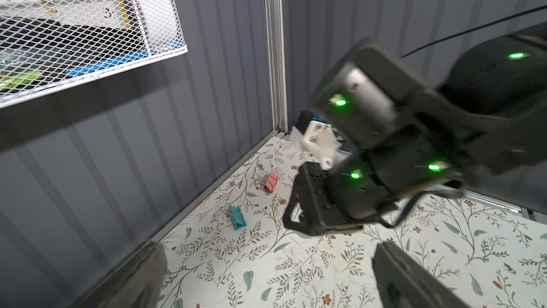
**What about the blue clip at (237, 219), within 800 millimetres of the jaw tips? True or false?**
true

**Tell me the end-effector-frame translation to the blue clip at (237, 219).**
63 millimetres left, then 291 millimetres down, then 279 millimetres forward

